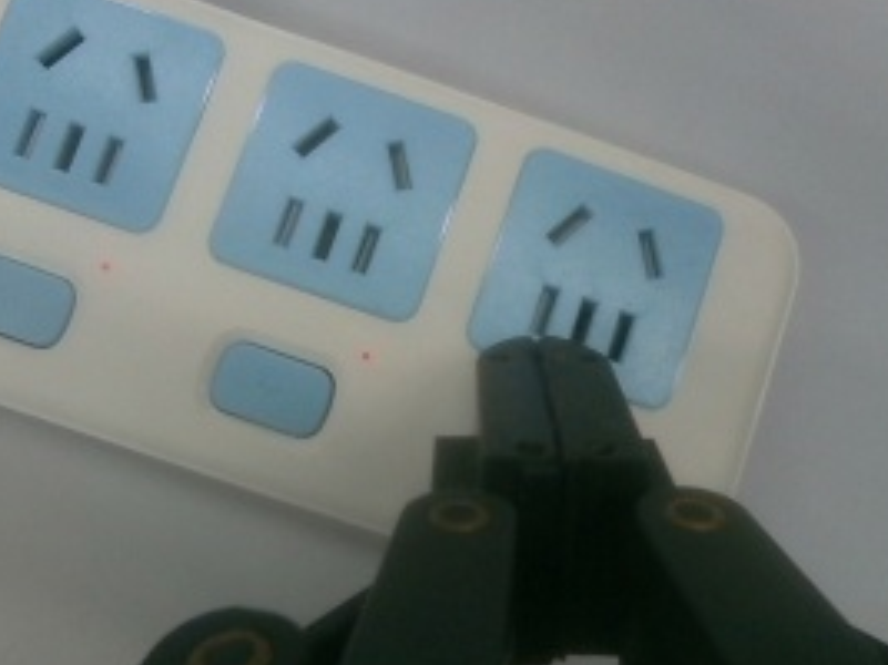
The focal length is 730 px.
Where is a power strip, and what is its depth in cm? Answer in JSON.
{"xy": [141, 217], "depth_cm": 11.0}
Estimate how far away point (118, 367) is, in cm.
10.9
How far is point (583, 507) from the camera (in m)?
0.076
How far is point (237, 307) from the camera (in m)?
0.110
